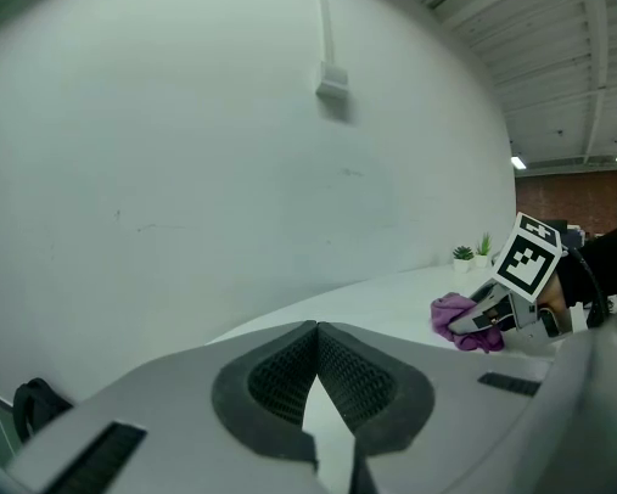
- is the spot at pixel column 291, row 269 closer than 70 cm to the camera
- yes
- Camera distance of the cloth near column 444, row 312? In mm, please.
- around 241 mm
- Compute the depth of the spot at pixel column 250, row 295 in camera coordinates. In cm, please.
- around 42.7 cm
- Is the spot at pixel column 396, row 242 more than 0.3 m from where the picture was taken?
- yes
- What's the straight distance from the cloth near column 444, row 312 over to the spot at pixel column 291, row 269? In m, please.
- around 0.336 m
